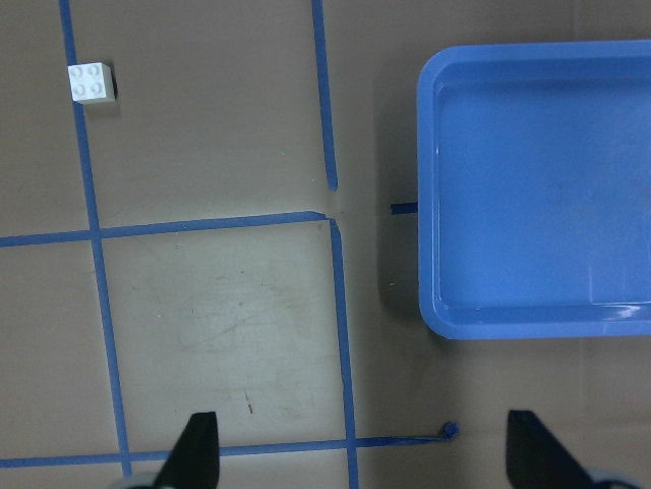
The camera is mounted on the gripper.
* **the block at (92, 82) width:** 1.4 in.
